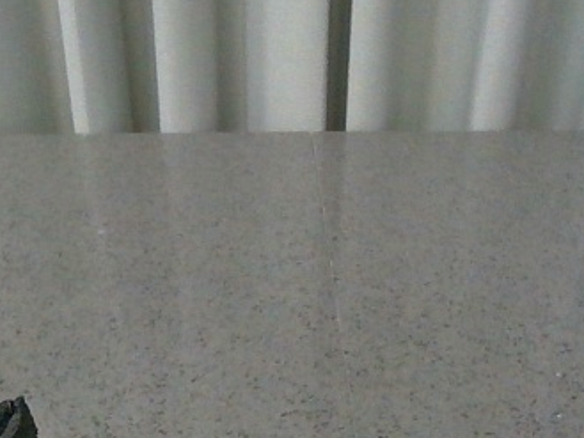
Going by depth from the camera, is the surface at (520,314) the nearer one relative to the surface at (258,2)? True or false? True
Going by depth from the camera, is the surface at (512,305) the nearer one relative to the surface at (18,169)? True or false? True
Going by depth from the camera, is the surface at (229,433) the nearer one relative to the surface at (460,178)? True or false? True
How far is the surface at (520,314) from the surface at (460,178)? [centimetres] 19.5 centimeters
